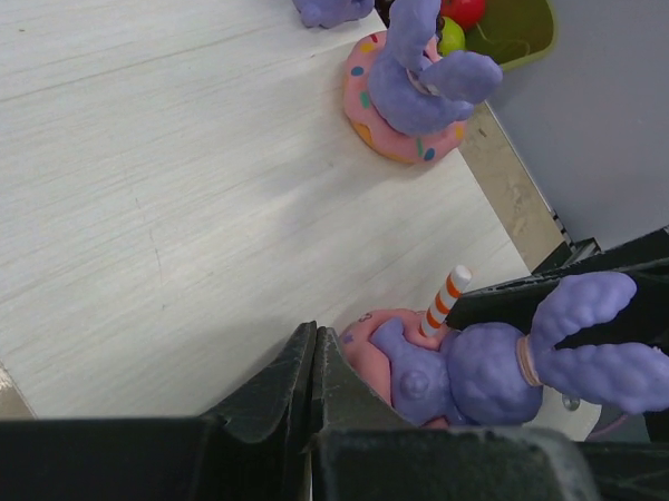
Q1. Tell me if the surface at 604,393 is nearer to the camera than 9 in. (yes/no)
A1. yes

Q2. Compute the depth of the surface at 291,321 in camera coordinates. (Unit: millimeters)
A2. 158

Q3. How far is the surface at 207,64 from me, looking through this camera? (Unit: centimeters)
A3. 16.8

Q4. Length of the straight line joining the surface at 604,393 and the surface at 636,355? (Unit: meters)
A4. 0.012

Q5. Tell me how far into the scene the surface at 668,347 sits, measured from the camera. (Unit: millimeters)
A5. 147

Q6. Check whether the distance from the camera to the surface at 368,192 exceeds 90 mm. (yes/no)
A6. yes

